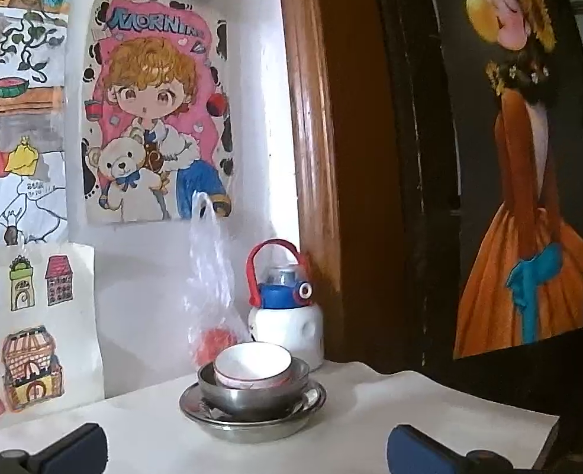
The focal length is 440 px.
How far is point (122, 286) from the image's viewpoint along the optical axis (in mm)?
572

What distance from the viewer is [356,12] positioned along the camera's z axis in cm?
77.3

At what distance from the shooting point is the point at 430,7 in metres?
0.884

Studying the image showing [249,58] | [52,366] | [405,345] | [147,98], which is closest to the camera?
[52,366]

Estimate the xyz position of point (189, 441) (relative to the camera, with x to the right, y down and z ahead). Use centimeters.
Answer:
(-10.7, 21.5, 41.9)

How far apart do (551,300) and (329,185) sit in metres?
0.775

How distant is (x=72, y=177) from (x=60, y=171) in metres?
0.018

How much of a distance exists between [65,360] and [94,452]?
0.472 meters

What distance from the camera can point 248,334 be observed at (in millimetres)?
614

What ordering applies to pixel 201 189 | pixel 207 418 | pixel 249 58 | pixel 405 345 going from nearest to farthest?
pixel 207 418 → pixel 201 189 → pixel 249 58 → pixel 405 345

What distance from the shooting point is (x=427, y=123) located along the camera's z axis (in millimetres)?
868

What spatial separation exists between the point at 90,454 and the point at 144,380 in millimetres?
533

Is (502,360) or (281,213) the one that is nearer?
(281,213)

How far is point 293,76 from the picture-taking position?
726mm

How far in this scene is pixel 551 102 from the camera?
1052mm

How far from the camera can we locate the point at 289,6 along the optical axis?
2.359ft

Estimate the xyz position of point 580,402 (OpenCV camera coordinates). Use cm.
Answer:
(99.6, 49.2, 116.7)

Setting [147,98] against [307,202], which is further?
[307,202]

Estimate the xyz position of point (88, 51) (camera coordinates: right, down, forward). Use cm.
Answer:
(-27.3, -27.6, 53.3)

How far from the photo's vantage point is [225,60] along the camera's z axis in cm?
71.9

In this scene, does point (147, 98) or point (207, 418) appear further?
point (147, 98)

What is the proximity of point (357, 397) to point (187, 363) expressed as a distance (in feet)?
0.902

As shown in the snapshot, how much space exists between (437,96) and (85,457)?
941mm
